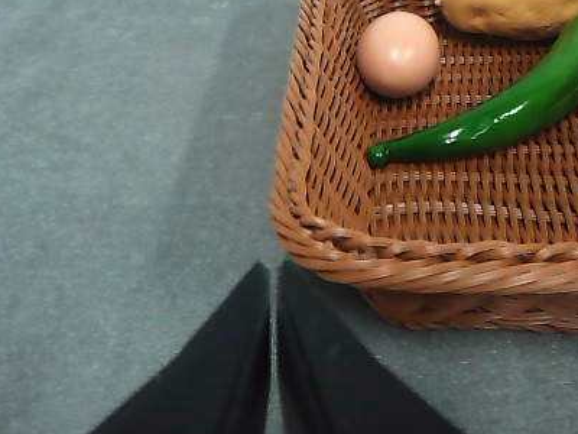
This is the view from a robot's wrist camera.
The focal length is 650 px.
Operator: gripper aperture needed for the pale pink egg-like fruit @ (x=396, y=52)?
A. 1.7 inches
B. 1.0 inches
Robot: A
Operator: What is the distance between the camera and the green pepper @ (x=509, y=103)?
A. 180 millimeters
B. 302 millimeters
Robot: B
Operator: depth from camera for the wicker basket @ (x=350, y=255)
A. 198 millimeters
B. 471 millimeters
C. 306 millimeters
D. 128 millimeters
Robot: A
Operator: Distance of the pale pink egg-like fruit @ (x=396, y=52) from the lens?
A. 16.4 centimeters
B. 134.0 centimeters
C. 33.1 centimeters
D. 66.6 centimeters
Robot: C
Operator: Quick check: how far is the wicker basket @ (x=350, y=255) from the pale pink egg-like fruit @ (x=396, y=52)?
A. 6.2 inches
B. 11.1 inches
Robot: A
